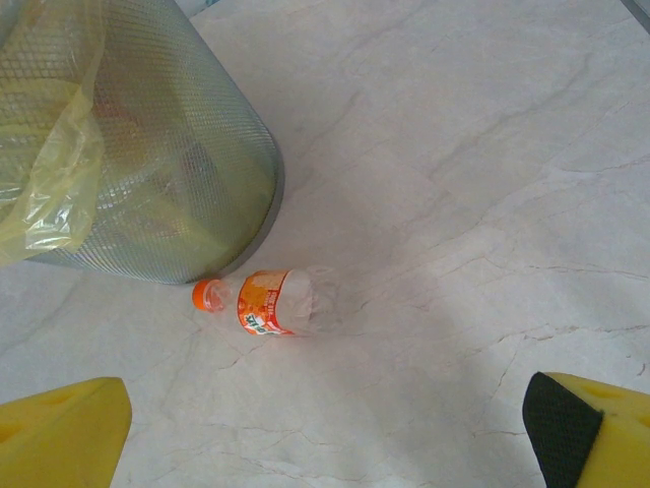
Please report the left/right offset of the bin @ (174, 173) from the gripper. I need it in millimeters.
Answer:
left 101 millimeters
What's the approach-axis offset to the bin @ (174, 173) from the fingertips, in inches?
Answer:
7.7 inches
